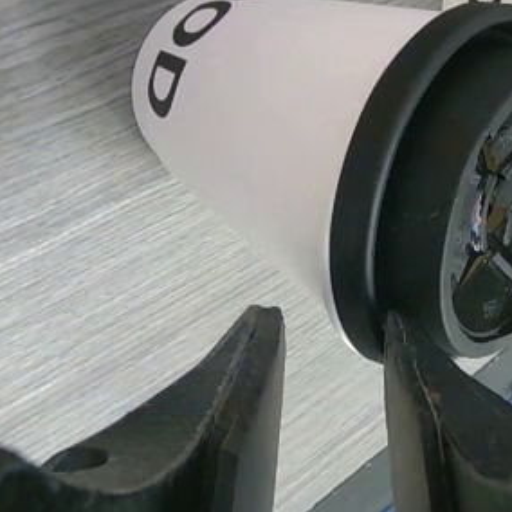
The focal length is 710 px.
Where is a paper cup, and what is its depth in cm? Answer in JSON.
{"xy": [282, 105], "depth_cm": 15.7}
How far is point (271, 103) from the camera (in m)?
0.16
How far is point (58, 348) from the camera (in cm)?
23.8
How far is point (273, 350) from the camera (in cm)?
11.9
